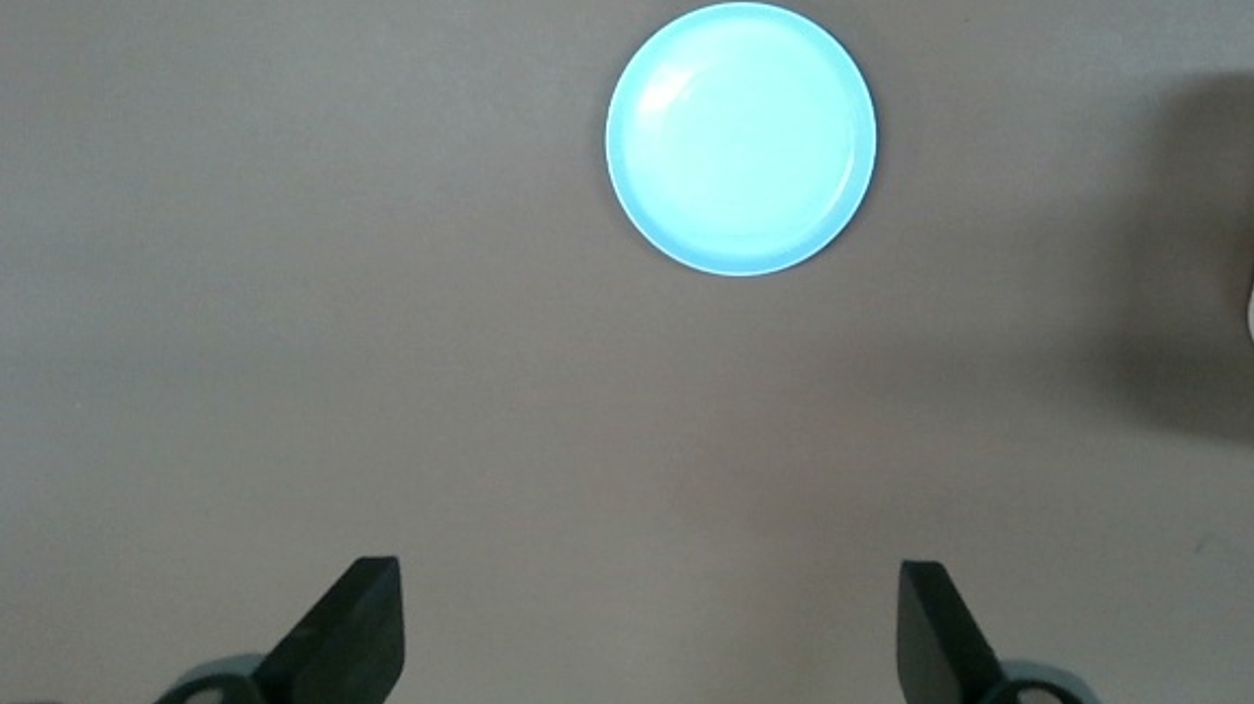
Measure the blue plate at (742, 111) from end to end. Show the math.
Physical span ≈ 18.6 cm
Edges: (741, 3), (741, 274)
Apparent span = 274 − 3 = 271 px
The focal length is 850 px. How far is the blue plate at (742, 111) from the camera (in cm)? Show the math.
Distance from the camera = focal length × physical span / apparent span = 850 × 18.6 / 271 = 58.3 cm
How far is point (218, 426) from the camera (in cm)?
66.8
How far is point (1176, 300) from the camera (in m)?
0.592
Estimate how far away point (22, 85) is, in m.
0.631
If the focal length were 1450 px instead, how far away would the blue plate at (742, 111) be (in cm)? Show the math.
Distance from the camera = focal length × physical span / apparent span = 1450 × 18.6 / 271 = 99.5 cm
